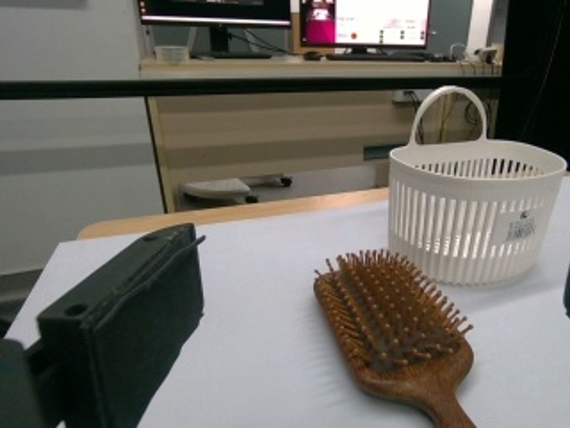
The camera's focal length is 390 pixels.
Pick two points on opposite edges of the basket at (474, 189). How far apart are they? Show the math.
Real span ≈ 15.4 cm
Edge pixels: (400, 148), (538, 249)
Span in the image = sqrt((538 - 400)^2 + (249 - 148)^2) = 171 px
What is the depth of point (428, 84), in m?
1.31
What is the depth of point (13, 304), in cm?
127.4
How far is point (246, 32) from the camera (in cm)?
202.2
